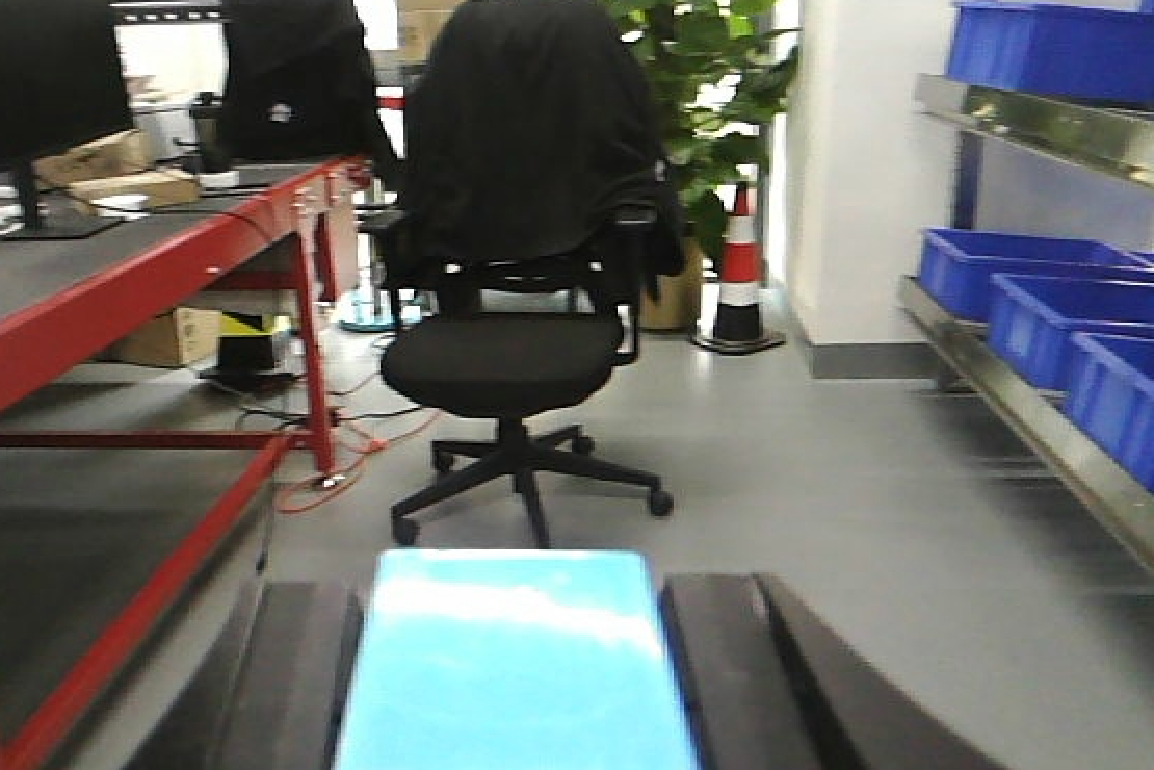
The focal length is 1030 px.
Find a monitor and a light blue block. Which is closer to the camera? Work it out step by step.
Monitor: at (28, 73), depth ≈ 176.8 cm
Light blue block: at (516, 716), depth ≈ 8.5 cm
Comparison: 8.5 < 176.8
Closer: light blue block
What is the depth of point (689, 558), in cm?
209.7
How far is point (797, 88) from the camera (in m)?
3.12
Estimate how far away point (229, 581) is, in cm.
212.8
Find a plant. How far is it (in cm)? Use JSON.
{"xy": [705, 30], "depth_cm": 294.8}
